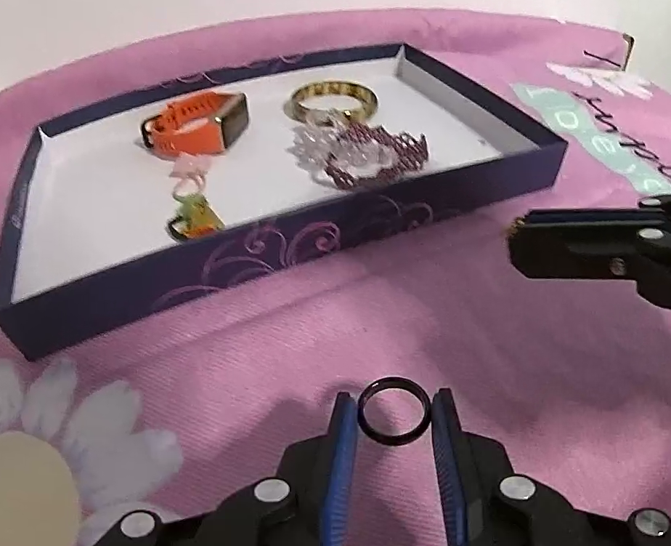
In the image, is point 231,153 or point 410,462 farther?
point 231,153

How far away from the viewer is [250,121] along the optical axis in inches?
11.41

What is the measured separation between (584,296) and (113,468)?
0.207m

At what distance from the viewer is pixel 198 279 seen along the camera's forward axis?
0.175 meters

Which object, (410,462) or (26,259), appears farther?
(26,259)

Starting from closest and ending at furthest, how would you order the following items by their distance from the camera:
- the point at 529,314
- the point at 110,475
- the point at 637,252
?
the point at 637,252 → the point at 110,475 → the point at 529,314

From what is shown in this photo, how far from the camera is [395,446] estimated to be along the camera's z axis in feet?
0.450

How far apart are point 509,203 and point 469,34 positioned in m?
0.307

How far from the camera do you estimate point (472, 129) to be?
0.293 metres

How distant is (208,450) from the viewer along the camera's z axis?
0.446 ft

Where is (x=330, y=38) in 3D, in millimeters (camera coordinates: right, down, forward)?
(-11, -222, 384)

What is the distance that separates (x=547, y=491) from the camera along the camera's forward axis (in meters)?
0.070

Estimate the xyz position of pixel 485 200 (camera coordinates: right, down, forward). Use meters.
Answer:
(0.078, -0.039, 0.224)

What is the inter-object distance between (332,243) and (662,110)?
0.424 meters

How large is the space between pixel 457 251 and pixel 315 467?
0.140 meters

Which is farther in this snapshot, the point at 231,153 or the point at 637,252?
the point at 231,153

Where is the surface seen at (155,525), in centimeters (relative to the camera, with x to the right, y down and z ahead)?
(-3.5, 4.5, 6.8)

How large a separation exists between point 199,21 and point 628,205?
1.241 ft

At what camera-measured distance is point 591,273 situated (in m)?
0.119

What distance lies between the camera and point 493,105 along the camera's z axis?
0.898 ft

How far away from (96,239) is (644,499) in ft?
0.877

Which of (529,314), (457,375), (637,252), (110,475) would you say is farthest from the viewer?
(529,314)

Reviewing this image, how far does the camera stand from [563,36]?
474mm
